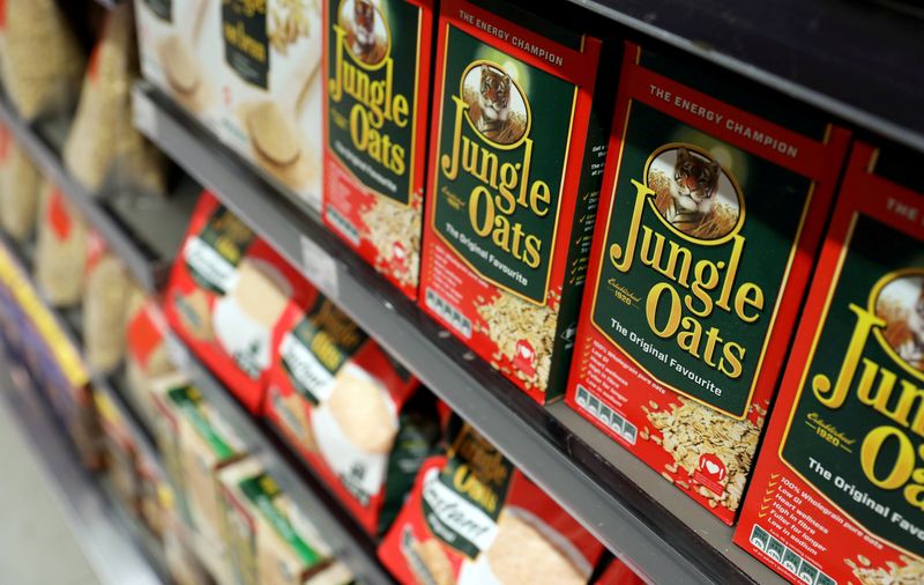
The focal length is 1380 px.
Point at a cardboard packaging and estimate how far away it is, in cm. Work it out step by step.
Location: (699, 268)
Endpoints: (675, 483), (723, 74)
Size in the image = sqrt((723 - 675)**2 + (483 - 74)**2) = 412 px
True size ~ 22.6 cm
Depth = focal length * true size / size in the image = 1380 * 22.6 / 412 = 75.7 cm
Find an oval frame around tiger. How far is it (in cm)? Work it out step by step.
Location: (717, 201)
Endpoints: (651, 153), (734, 236)
Size in the image = sqrt((734 - 651)**2 + (236 - 153)**2) = 117 px
True size ~ 6.3 cm
Depth = focal length * true size / size in the image = 1380 * 6.3 / 117 = 74.3 cm
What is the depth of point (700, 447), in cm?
80.5
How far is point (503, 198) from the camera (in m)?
0.850
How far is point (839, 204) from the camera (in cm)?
67.8
